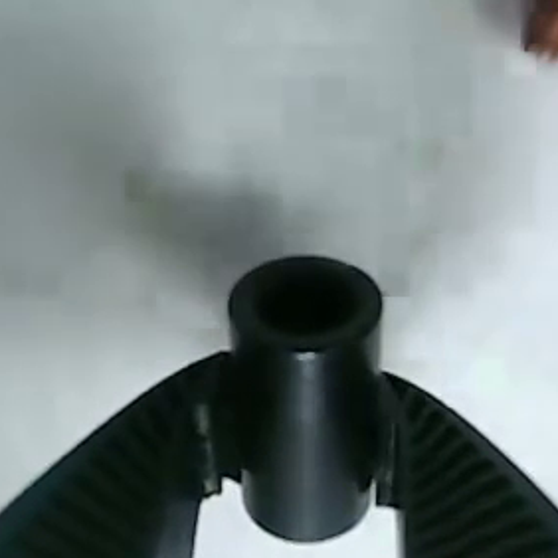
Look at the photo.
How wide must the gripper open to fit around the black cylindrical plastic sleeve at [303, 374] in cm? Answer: Looks like 2.1 cm.
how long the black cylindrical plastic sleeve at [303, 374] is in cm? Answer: around 4.1 cm
